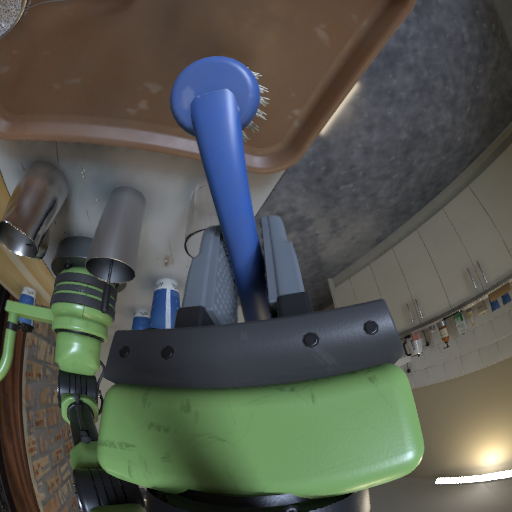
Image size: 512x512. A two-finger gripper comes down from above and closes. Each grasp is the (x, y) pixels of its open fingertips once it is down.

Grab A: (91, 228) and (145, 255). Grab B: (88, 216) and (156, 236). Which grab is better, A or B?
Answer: A

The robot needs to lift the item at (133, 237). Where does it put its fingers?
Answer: [[85, 232], [148, 250]]

